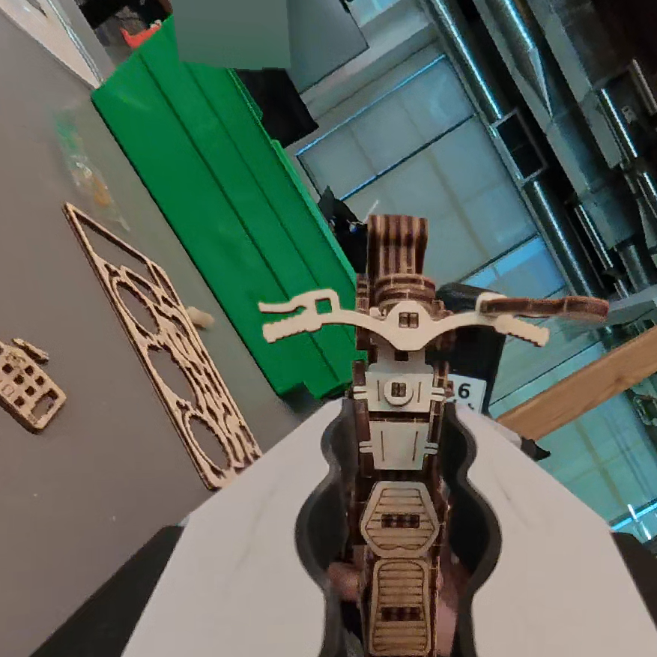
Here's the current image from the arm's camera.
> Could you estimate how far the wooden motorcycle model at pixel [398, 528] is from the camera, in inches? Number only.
5.3
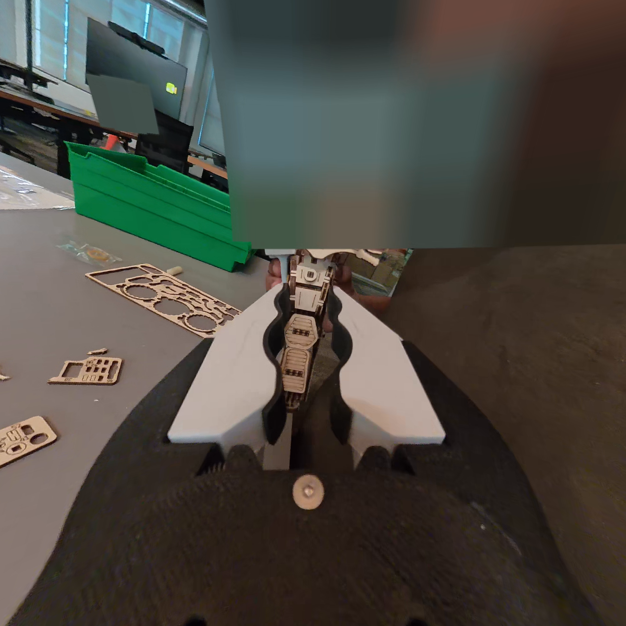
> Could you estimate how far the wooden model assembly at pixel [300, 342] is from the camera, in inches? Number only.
5.6
